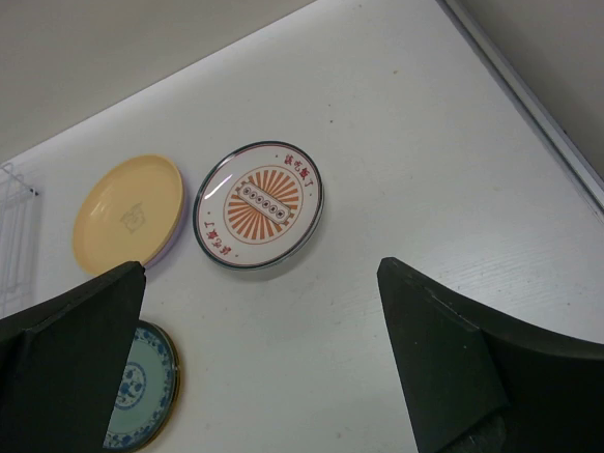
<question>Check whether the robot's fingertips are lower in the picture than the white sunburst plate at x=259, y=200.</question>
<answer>Yes</answer>
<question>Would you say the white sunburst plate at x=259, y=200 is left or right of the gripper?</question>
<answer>Left</answer>
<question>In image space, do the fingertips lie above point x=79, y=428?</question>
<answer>Yes</answer>
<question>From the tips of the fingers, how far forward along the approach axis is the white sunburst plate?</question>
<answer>0.274 meters</answer>
